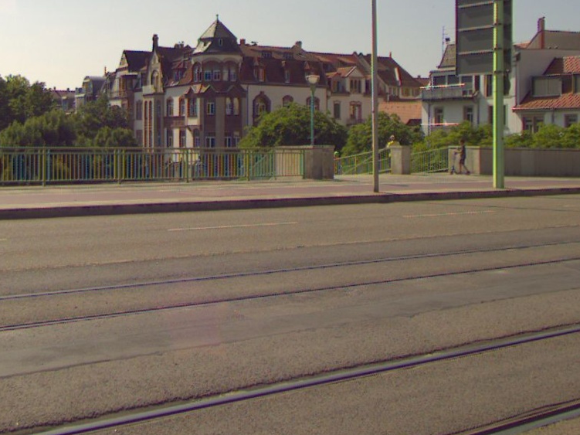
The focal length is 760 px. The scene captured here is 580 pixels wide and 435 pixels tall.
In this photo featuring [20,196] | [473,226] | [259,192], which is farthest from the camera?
[259,192]

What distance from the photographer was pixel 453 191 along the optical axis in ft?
78.2

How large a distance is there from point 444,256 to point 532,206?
9435 millimetres

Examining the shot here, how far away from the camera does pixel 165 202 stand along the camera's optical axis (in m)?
16.9

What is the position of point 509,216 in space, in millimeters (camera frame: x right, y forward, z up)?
(3988, 15743, 75)

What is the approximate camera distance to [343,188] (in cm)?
2082

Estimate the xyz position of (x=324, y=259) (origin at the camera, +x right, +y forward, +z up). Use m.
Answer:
(0.36, 9.14, -0.45)

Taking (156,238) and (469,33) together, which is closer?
(156,238)

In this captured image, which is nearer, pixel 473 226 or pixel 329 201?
pixel 473 226

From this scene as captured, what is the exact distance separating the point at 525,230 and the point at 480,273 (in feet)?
13.9

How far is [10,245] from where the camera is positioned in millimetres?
9547

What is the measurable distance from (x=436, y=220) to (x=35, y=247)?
784 cm

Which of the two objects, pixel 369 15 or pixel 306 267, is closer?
pixel 306 267

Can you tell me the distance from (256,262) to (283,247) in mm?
1092

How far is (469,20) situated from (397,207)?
1142cm

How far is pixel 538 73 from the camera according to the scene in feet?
222

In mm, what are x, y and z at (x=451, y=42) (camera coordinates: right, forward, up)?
(5298, 27093, 5728)

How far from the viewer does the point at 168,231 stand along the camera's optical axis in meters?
11.9

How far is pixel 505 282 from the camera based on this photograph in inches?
315

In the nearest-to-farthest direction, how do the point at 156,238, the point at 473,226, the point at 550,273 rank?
the point at 550,273, the point at 156,238, the point at 473,226

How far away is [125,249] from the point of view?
32.0ft

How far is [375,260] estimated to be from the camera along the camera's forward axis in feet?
30.1

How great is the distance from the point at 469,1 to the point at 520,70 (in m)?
44.7
